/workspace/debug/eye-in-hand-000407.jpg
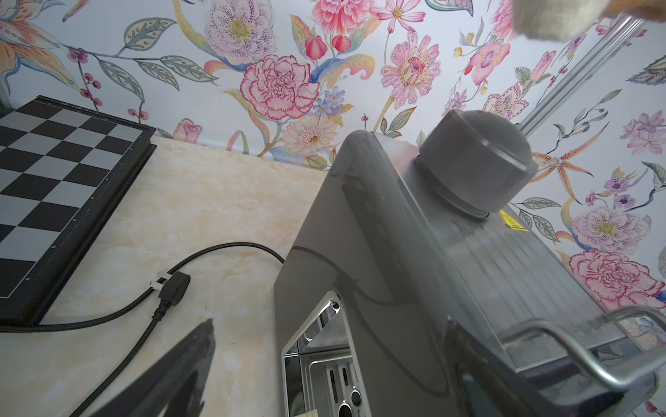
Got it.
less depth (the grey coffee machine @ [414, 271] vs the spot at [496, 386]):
spot at [496, 386]
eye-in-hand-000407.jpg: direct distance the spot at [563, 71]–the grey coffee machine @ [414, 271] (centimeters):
90.0
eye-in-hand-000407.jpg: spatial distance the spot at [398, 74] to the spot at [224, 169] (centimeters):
43.0
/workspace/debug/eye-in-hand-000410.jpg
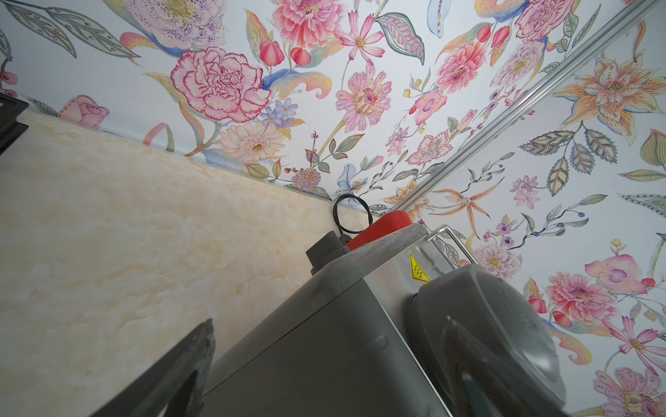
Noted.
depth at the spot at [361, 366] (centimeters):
11.4
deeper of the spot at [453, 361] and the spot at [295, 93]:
spot at [295, 93]
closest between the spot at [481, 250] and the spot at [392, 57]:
spot at [392, 57]
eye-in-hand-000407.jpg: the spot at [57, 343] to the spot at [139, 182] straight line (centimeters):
22.6
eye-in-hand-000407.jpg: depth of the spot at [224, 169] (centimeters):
48.4
